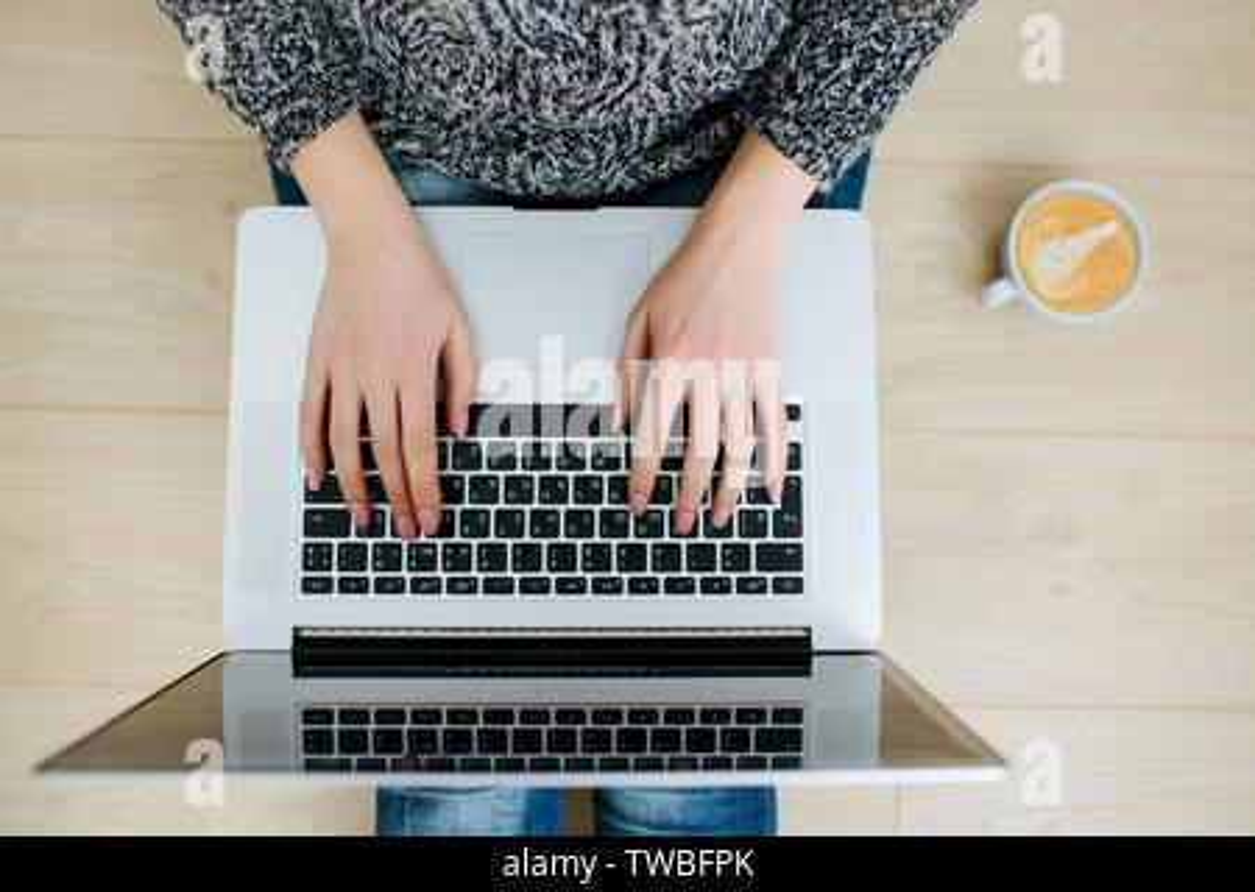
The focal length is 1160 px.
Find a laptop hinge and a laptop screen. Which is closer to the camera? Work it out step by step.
Laptop hinge: at (550, 650), depth ≈ 54.1 cm
Laptop screen: at (534, 728), depth ≈ 47.7 cm
Depths: 47.7 < 54.1
Closer to the camera: laptop screen
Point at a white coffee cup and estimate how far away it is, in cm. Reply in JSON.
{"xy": [1016, 280], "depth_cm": 70.9}
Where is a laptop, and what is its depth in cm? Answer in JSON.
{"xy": [550, 550], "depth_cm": 55.0}
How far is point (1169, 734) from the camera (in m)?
0.761
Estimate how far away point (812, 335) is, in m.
0.564
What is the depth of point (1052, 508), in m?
0.756
